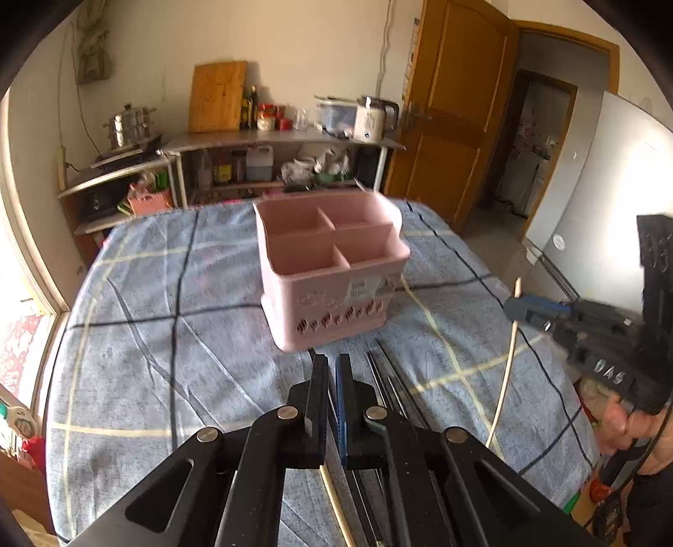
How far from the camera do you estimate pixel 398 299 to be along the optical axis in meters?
0.36

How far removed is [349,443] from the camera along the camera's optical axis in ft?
0.22

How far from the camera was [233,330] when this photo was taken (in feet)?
0.96

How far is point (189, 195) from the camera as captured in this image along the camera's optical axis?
1111 millimetres

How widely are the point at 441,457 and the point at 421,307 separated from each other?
312 mm

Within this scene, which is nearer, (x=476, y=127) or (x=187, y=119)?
(x=187, y=119)

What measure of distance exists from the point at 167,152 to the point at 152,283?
0.92 meters

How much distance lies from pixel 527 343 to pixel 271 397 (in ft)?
1.26

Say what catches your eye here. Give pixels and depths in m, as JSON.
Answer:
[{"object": "wooden chopstick", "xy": [337, 505], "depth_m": 0.173}]

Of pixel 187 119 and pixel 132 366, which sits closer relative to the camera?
pixel 132 366

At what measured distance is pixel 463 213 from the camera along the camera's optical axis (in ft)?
5.70

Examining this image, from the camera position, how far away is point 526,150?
2349mm

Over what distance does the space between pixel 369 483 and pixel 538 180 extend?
4.23 metres

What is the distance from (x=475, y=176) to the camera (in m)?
1.51

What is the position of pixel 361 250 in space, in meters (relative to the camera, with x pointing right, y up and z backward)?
(0.032, 0.049, -0.284)

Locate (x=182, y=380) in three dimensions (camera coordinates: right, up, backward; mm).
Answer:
(-163, -93, -235)

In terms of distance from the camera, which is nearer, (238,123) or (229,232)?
(229,232)

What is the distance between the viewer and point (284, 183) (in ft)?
4.52
